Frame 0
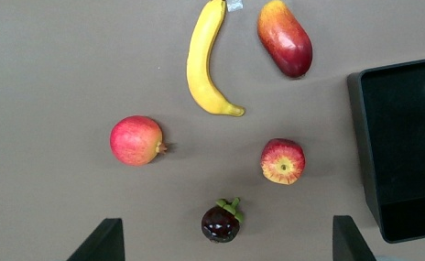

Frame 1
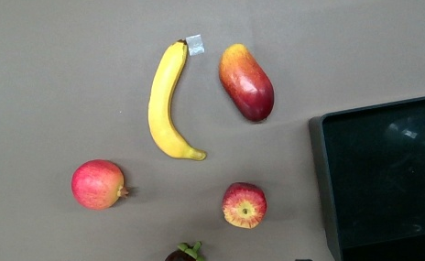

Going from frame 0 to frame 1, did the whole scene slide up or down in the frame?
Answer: Down
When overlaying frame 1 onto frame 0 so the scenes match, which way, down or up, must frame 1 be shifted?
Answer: Up
